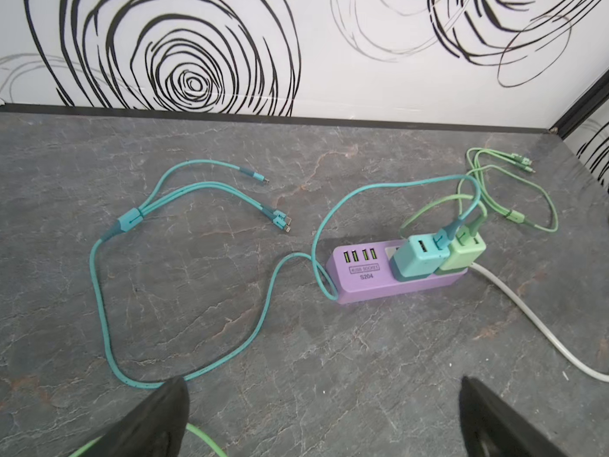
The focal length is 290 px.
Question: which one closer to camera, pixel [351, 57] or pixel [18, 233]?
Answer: pixel [18, 233]

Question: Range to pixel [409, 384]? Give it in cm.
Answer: 27.8

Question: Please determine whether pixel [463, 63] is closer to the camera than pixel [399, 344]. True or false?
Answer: false

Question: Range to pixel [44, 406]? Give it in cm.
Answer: 23.0

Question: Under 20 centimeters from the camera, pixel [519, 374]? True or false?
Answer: false

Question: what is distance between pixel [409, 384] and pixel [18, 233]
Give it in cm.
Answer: 39.3

